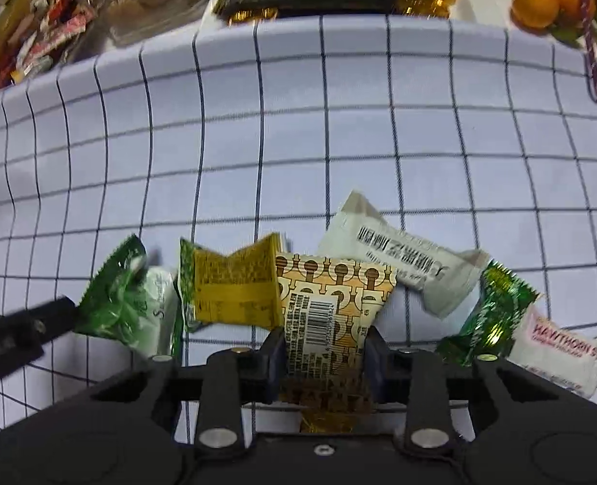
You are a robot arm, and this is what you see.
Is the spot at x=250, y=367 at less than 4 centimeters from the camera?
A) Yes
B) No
B) No
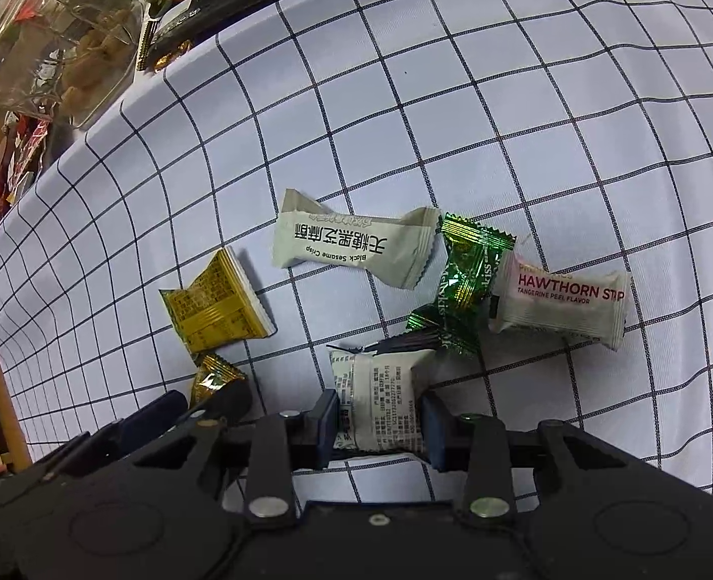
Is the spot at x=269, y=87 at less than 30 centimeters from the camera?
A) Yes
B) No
A) Yes
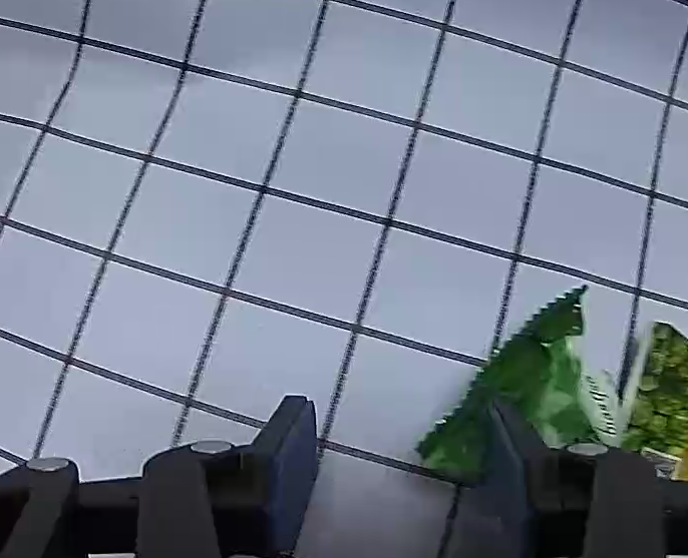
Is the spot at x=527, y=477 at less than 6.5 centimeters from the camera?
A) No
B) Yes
A) No
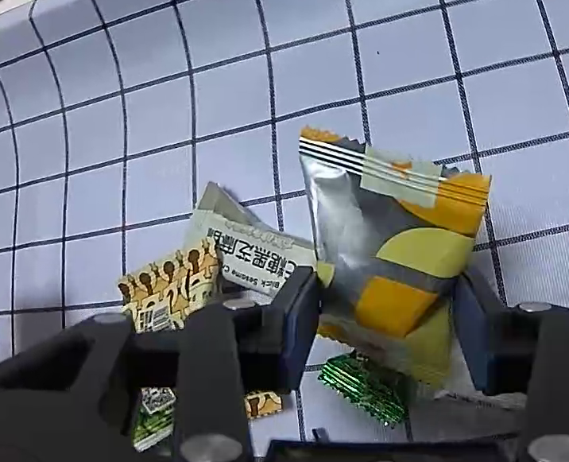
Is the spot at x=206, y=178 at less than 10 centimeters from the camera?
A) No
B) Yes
A) No
